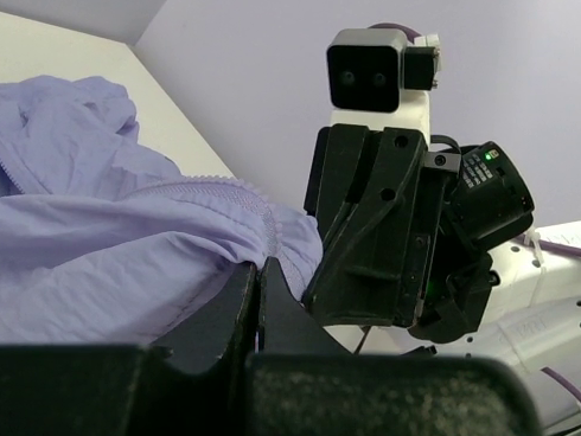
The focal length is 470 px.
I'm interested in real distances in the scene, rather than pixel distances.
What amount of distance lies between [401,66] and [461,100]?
50.4 cm

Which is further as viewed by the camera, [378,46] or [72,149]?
[72,149]

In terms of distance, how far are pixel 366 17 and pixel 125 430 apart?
0.794 meters

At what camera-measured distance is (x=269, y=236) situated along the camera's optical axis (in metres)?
0.160

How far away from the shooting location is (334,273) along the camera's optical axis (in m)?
0.197

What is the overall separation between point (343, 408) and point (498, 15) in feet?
2.529

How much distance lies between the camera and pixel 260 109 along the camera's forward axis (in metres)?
0.829

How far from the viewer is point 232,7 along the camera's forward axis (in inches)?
32.11

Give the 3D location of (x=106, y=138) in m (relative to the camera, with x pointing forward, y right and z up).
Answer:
(0.479, -0.193, 0.084)

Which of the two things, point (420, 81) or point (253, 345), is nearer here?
point (253, 345)

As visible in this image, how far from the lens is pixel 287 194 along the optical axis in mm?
838

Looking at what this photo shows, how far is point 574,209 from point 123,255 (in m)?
0.706

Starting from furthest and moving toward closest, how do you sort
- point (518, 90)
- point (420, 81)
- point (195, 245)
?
point (518, 90) → point (420, 81) → point (195, 245)

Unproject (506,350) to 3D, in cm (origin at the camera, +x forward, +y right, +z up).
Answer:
(44.5, 20.5, -12.6)

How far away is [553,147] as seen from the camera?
677 millimetres

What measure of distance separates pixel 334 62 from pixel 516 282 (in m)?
0.228

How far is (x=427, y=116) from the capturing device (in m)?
0.273

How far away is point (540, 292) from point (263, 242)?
0.321 meters

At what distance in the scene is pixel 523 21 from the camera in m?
0.663

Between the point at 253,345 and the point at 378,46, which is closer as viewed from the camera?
the point at 253,345

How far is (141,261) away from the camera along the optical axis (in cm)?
14.7

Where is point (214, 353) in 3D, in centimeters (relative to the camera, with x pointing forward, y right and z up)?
(7.5, -1.2, -2.2)

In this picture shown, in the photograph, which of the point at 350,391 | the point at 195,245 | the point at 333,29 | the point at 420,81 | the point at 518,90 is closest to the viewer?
the point at 350,391
